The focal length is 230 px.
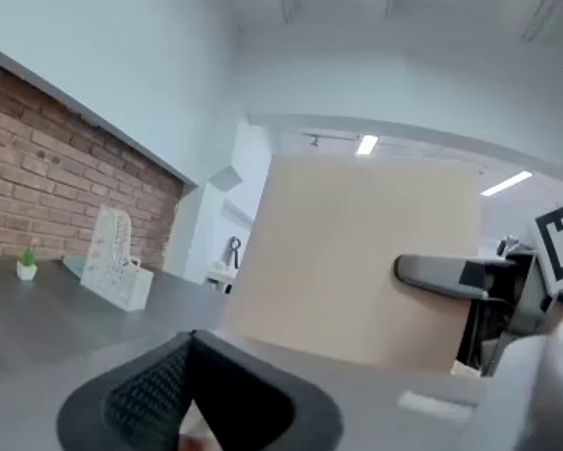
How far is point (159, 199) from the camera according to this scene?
140.3 cm

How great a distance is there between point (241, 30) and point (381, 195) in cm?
259.5

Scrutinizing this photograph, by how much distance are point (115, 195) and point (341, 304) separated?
47.85 inches

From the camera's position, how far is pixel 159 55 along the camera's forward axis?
946mm

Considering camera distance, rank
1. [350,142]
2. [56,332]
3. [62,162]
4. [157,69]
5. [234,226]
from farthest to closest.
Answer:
1. [350,142]
2. [234,226]
3. [157,69]
4. [62,162]
5. [56,332]

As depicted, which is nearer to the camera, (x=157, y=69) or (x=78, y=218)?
(x=78, y=218)

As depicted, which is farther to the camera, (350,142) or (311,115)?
(350,142)

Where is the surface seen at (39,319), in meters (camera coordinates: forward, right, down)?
(0.306, -0.497, 0.221)

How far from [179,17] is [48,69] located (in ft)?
3.169

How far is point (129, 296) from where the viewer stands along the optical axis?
1.889 ft

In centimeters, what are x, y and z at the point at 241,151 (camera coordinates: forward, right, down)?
(185.8, -30.0, -60.5)

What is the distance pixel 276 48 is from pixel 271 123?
0.725m

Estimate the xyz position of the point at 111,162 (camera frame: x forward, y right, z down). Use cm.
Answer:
(92.7, -82.2, -32.5)

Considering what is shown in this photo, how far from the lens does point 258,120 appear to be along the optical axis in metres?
1.949

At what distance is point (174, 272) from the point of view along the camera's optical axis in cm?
160.3

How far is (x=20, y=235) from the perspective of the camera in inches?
20.19

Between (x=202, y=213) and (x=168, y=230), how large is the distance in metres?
0.295

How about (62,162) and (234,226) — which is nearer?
(62,162)

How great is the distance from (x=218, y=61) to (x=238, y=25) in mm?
704

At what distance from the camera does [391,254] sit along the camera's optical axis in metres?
0.228

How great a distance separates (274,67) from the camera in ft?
6.138

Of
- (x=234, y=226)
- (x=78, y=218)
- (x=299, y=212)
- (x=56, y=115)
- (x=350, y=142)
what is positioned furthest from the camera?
(x=350, y=142)

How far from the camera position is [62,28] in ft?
1.349
